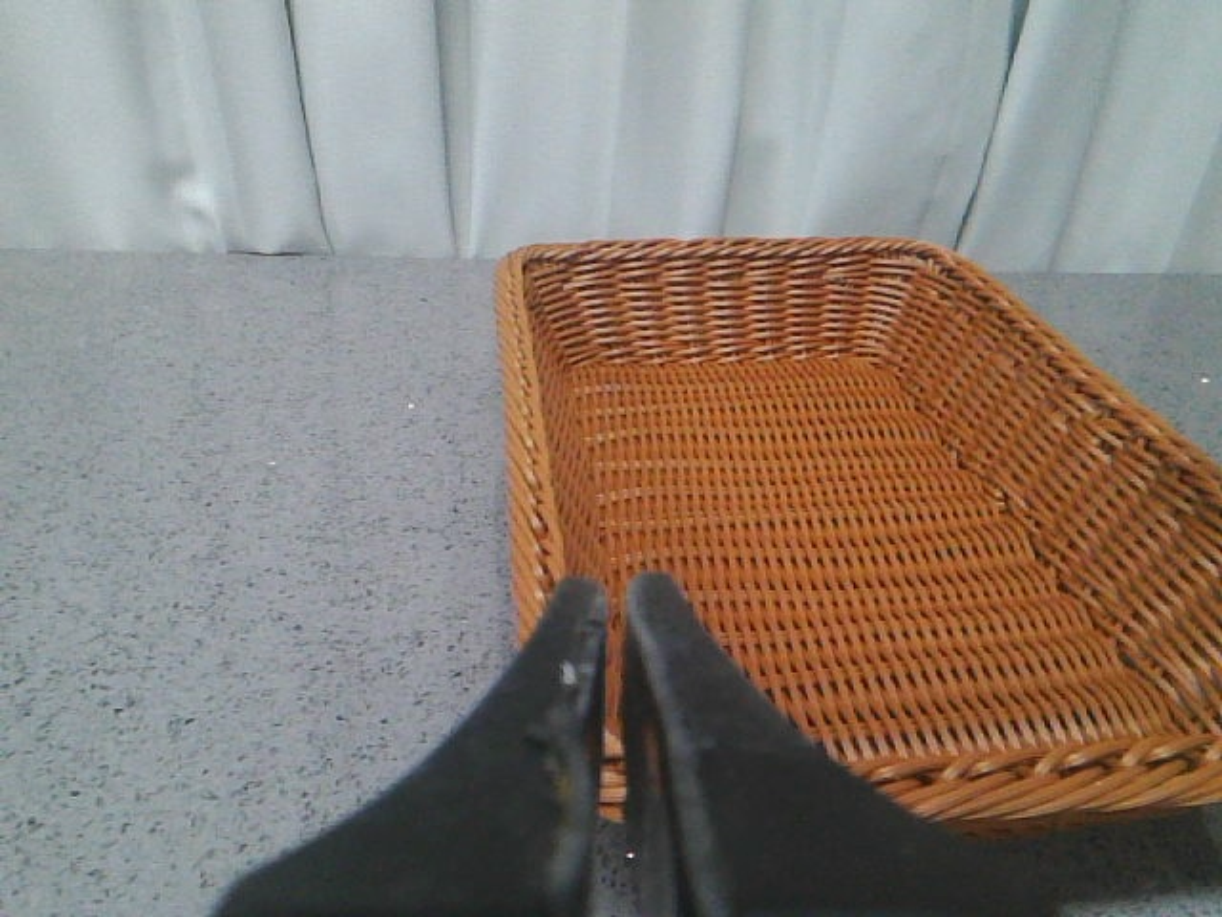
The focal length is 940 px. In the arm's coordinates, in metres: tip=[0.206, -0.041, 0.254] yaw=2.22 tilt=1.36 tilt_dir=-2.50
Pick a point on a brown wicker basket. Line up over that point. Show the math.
Brown wicker basket: at (940, 535)
Going straight down, the gripper lands: below the picture
Offset right in the picture: about 0.145 m
Offset up in the picture: about 0.211 m
Picture right, in the arm's axes = (cos(yaw), sin(yaw)) = (cos(2.22), sin(2.22)) = (-0.605, 0.797)
Picture up, in the arm's axes = (-sin(yaw), cos(yaw)) = (-0.797, -0.605)
Move = offset right * picture right + offset up * picture up = 0.145 * (-0.605, 0.797) + 0.211 * (-0.797, -0.605) = (-0.256, -0.012) m
Goal = tip + move = (0.206, -0.041) + (-0.256, -0.012) = (-0.050, -0.053) m
Length of the move = sqrt((-0.256)^2 + (-0.012)^2) = 0.256 m
Lined up before the move (within 0.02 m)? 0.256 >= 0.02, so no
